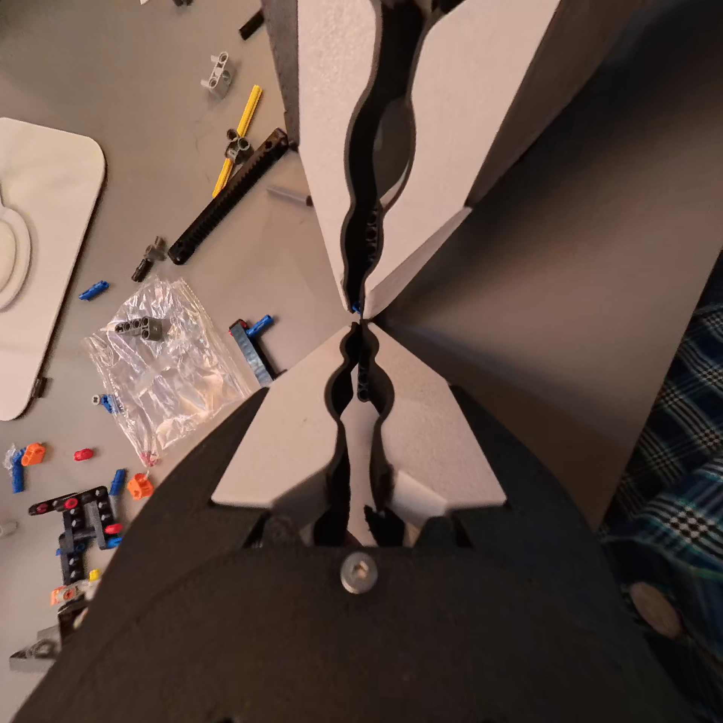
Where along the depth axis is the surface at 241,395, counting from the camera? 17.7 cm.
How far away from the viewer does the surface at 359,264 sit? 12.3 cm.
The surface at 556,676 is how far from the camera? 3.9 cm.
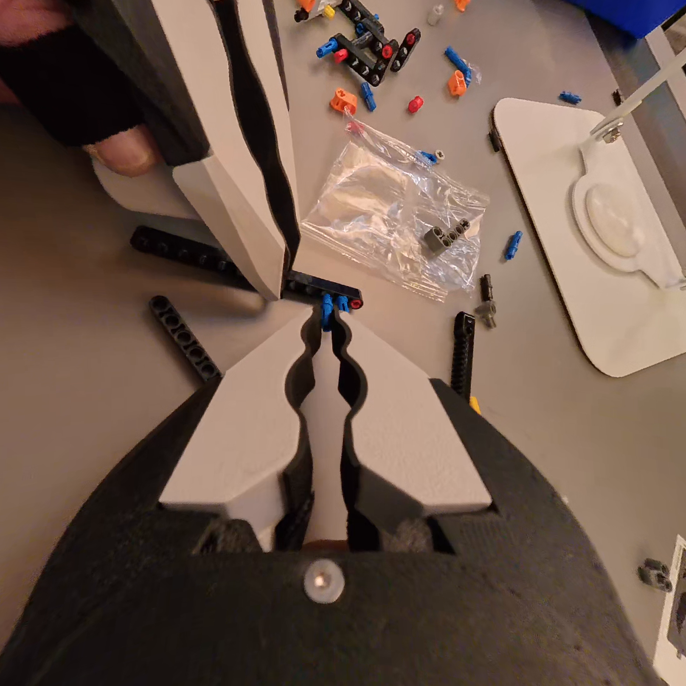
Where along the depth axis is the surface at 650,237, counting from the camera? 30.4 cm.
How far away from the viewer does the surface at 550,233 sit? 25.5 cm.
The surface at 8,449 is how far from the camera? 10.8 cm.
